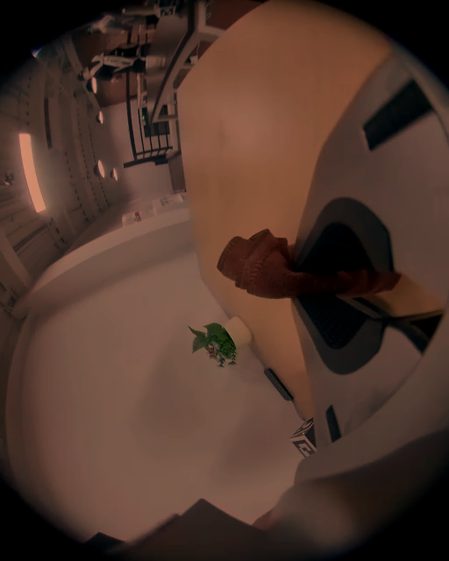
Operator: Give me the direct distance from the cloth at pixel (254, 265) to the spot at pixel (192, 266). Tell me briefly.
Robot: Just about 95.6 centimetres.
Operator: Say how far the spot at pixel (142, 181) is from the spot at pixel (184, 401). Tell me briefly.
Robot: About 545.9 centimetres, straight-line.
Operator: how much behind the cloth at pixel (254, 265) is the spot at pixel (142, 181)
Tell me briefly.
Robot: About 330.4 centimetres further away.
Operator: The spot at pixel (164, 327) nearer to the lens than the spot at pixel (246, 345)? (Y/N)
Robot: N.
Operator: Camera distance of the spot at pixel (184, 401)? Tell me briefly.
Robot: About 40.9 centimetres from the camera.
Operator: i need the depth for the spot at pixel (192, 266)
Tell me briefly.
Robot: It's roughly 101.2 centimetres from the lens.
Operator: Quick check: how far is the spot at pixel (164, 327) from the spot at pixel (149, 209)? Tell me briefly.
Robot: The distance is about 168.7 centimetres.
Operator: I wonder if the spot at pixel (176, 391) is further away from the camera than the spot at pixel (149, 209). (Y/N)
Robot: N.
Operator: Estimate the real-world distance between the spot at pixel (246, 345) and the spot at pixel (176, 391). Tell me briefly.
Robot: Around 36.3 centimetres, point to point.
